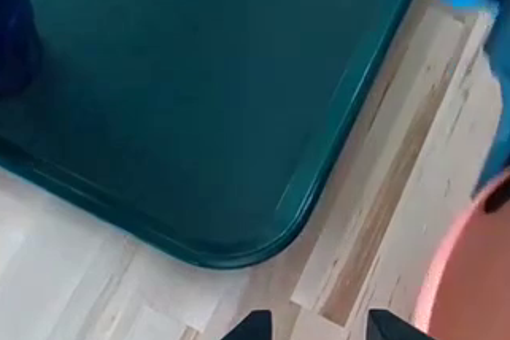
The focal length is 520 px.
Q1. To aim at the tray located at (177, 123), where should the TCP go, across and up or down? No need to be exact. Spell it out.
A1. three inches left, zero inches up

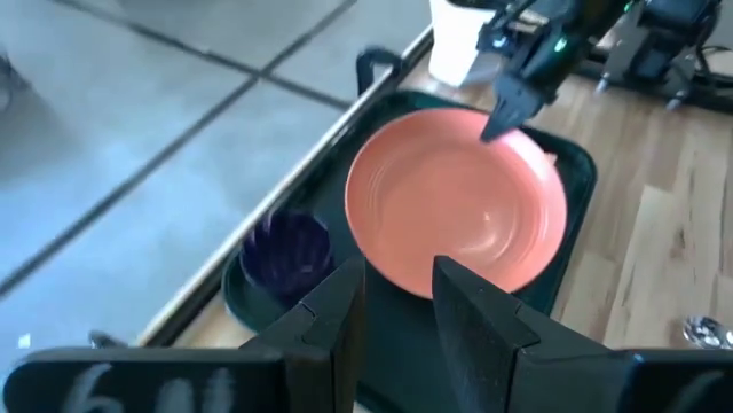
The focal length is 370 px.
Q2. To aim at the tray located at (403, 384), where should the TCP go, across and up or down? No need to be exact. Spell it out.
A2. one inch right, ten inches down

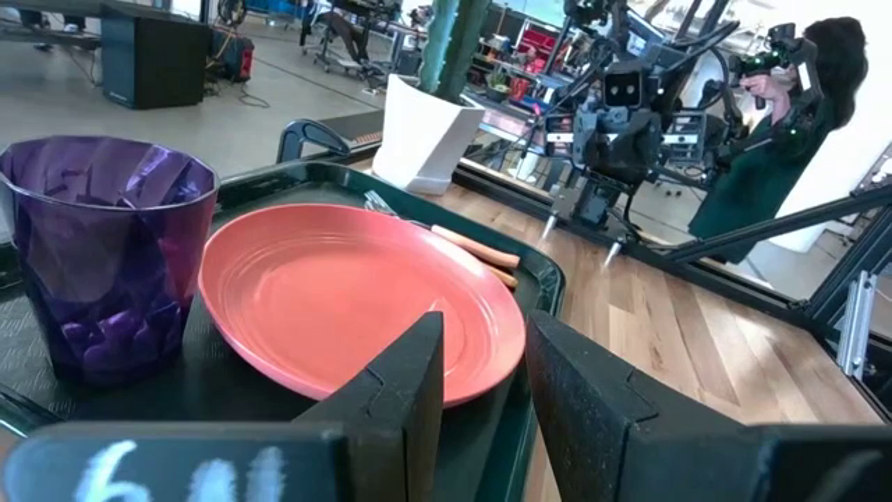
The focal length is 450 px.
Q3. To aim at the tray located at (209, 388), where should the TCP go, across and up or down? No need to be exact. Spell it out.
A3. six inches left, four inches down

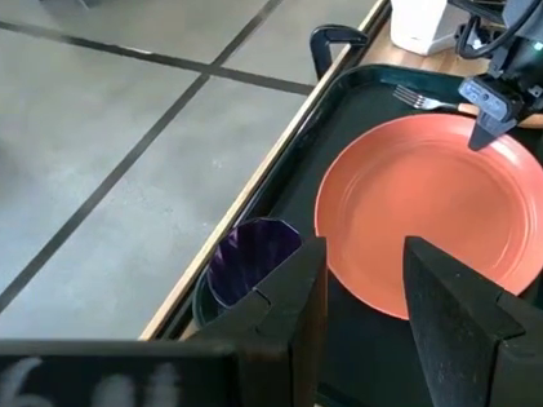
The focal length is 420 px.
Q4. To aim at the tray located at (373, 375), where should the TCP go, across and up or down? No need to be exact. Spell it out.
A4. one inch right, ten inches down

